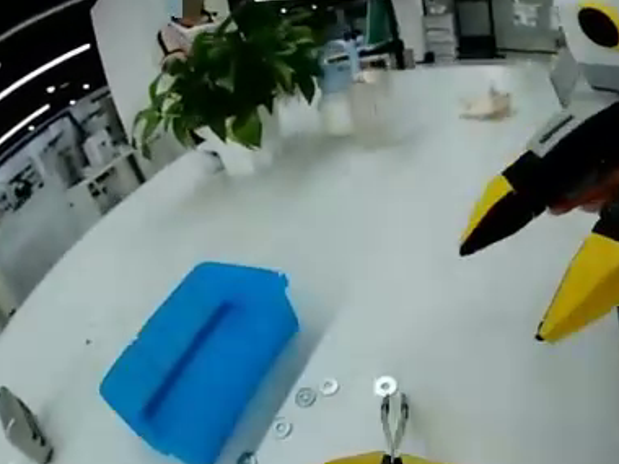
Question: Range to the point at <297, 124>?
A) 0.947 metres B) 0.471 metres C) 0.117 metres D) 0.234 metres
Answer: A

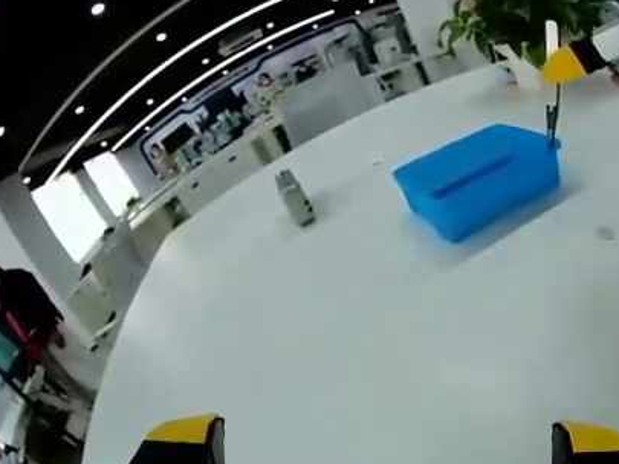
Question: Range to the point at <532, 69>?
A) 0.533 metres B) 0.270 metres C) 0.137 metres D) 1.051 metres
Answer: A

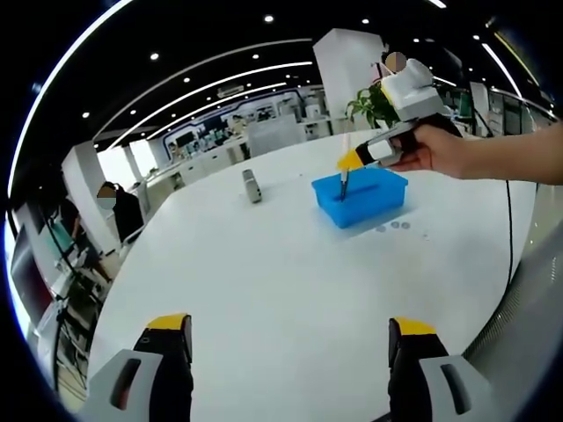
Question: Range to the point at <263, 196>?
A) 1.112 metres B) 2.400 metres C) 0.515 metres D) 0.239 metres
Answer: C

